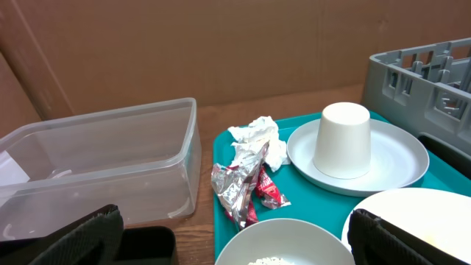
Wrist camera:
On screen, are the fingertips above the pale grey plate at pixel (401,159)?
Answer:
no
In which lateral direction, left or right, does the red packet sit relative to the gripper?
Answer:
right
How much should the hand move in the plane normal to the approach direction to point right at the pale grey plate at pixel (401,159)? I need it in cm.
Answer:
right 23.6cm, down 11.0cm
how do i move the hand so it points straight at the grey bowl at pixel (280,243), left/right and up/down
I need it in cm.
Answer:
right 4.3cm, down 12.4cm
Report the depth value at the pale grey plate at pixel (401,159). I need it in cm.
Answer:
33.8cm
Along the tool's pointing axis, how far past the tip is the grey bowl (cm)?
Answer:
8.9cm
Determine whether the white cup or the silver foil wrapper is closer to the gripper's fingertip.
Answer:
the silver foil wrapper
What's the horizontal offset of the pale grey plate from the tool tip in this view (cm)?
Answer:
right 23.6cm
